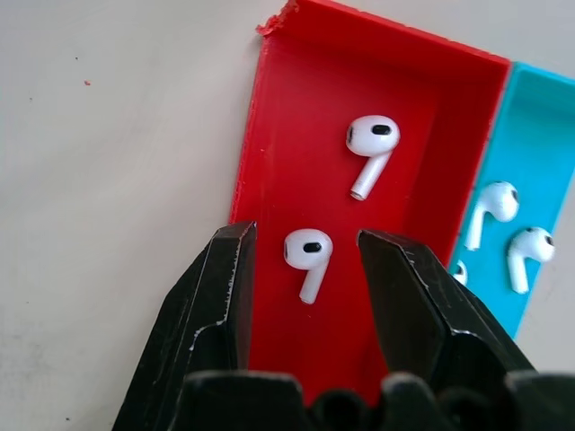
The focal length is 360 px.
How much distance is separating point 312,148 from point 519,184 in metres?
0.09

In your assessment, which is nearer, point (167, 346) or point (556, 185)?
point (167, 346)

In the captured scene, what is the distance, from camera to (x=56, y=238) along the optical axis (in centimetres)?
12.7

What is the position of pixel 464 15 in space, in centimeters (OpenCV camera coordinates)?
(6.8, -7.5, 13.3)

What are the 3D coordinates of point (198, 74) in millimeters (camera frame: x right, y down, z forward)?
(-30, -49, 123)

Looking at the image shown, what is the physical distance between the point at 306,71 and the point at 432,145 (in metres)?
0.06

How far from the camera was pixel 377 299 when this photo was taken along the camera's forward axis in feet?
0.29

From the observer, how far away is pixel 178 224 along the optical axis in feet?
0.44

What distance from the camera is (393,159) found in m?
0.14

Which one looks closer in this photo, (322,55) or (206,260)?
(206,260)

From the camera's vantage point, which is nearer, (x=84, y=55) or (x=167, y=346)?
(x=167, y=346)

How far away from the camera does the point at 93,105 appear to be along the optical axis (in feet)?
0.40

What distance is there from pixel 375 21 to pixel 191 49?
62mm

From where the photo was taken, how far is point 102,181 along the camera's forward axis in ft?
0.41

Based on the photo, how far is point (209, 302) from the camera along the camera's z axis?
65mm

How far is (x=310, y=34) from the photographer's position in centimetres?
11.4

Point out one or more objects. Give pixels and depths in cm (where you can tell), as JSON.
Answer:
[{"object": "flat red plastic tray", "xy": [296, 108], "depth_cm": 12.8}, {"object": "flat teal plastic tray", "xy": [539, 118]}]
